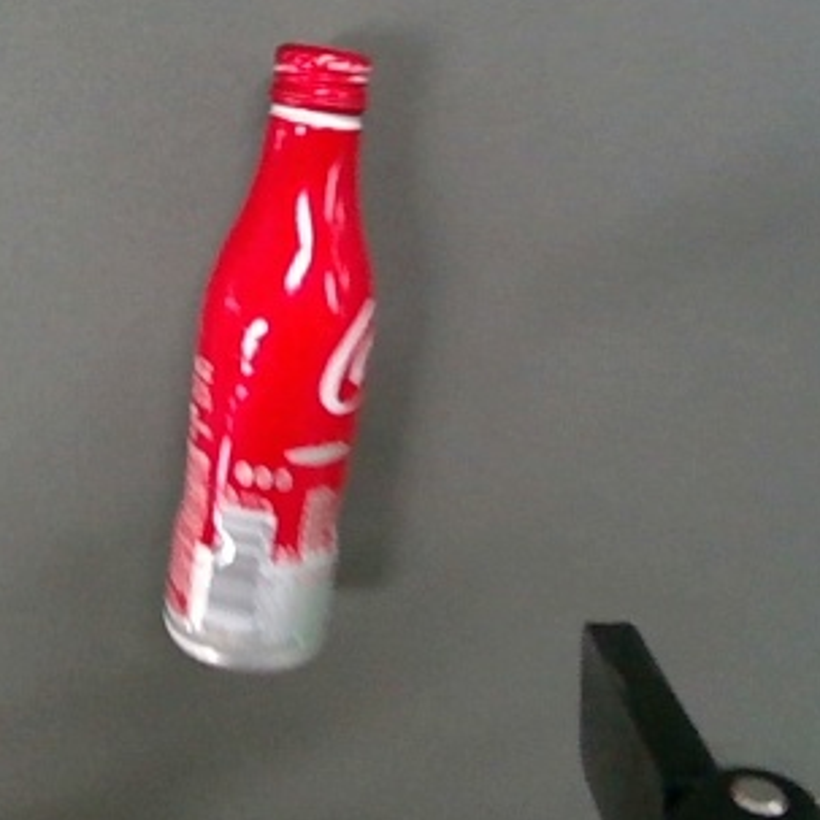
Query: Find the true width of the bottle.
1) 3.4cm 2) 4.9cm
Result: 2
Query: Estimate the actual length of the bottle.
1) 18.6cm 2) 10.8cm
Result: 1
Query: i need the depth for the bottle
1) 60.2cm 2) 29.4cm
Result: 2
